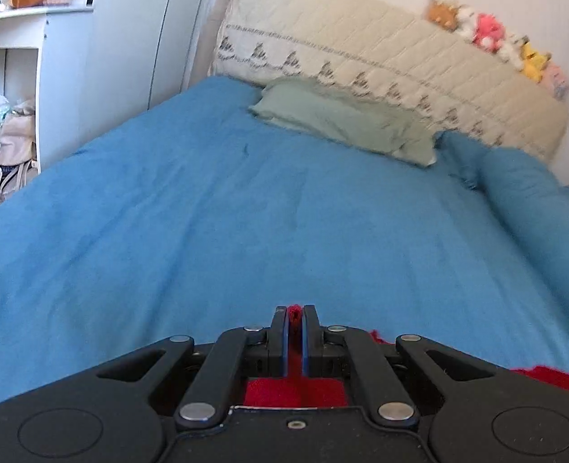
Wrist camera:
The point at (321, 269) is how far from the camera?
51.2 centimeters.

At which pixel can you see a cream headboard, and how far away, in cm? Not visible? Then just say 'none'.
(391, 59), 128.8 centimeters

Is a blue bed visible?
Yes.

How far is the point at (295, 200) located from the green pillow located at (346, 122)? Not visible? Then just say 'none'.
54.9 centimeters.

